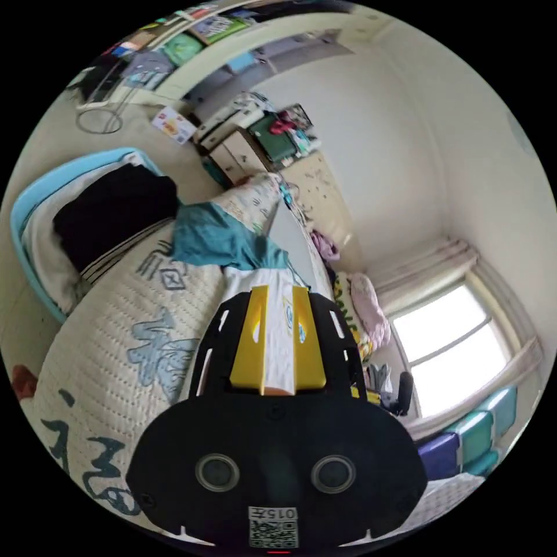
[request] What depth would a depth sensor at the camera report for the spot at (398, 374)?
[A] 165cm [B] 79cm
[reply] [A] 165cm
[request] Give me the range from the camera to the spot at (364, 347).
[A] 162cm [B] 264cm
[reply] [A] 162cm
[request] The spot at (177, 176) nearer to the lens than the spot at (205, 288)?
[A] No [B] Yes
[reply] [A] No
